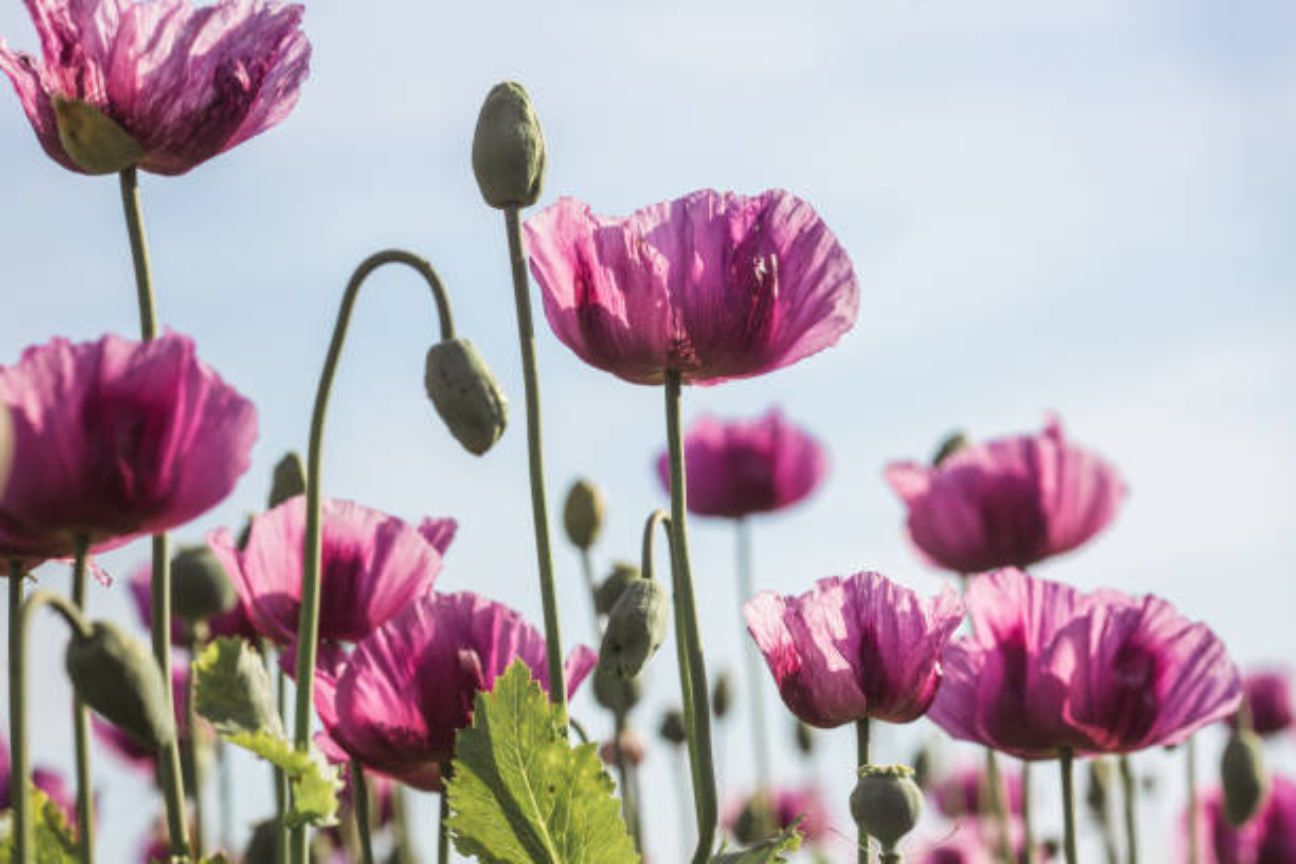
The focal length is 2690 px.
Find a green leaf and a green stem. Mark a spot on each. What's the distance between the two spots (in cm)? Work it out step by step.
Green leaf: pixel (263, 727), depth ≈ 66.0 cm
Green stem: pixel (534, 452), depth ≈ 67.8 cm
Offset across the image ≈ 9.4 cm
Depth offset = 67.8 - 66.0 = 1.8 cm
Distance = sqrt(offset across the image^2 + depth offset^2) = sqrt(9.4^2 + 1.8^2) = 9.6 cm
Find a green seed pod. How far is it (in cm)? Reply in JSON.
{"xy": [509, 149], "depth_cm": 69.4}
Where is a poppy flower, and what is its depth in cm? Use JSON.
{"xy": [695, 286], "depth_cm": 70.0}
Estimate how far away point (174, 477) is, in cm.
59.9
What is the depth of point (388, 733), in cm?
69.3
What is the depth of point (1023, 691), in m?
0.763
